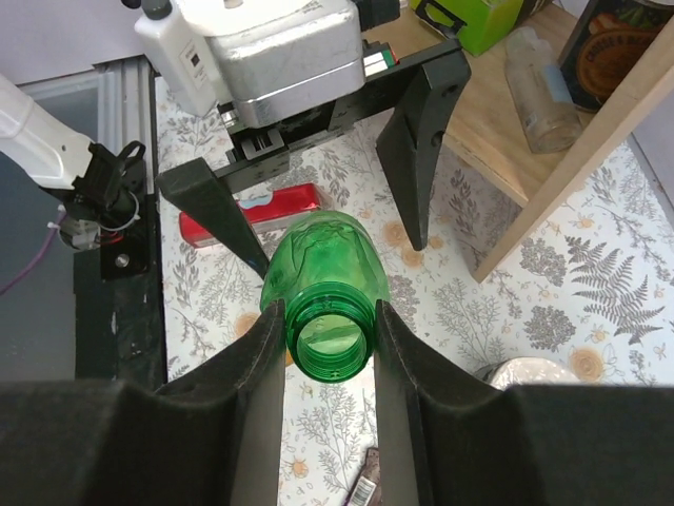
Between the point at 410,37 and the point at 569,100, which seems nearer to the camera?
the point at 569,100

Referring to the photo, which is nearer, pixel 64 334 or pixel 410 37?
pixel 410 37

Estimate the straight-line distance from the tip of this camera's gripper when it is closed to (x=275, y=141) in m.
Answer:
0.102

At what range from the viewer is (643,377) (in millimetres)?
495

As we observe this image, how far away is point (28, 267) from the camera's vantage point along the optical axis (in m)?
0.603

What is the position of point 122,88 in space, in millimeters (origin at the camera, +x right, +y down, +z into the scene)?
(-372, -293, 710)

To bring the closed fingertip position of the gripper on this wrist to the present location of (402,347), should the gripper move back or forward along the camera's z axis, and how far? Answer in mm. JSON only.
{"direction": "back", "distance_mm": 50}

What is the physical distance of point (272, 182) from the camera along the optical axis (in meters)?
0.622

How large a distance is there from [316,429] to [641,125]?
0.727 metres

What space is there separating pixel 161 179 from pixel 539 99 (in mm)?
318

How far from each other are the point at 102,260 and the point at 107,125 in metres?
0.246

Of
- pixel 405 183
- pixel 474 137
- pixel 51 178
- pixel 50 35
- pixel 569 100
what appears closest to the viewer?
pixel 405 183

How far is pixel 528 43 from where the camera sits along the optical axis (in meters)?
0.365

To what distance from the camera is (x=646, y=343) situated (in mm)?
508

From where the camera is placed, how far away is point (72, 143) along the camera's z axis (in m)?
0.468

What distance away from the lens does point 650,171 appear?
1.902 ft

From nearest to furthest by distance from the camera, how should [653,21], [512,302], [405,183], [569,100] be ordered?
[405,183], [653,21], [569,100], [512,302]

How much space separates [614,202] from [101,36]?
83.5cm

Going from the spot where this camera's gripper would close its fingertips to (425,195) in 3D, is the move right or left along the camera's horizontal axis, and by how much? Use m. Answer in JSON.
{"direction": "right", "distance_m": 0.052}

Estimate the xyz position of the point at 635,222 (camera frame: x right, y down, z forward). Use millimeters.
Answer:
(409, -47, 561)

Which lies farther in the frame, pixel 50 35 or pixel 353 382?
pixel 50 35

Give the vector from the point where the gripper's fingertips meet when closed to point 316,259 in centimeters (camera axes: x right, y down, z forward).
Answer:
(-0.7, -1.8, 1.5)

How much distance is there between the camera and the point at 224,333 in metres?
0.549

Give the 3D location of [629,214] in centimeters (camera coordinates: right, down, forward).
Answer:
(40.4, -5.9, 56.6)

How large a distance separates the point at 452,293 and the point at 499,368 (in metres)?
0.146

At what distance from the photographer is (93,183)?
1.632 ft

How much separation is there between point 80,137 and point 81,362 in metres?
0.293
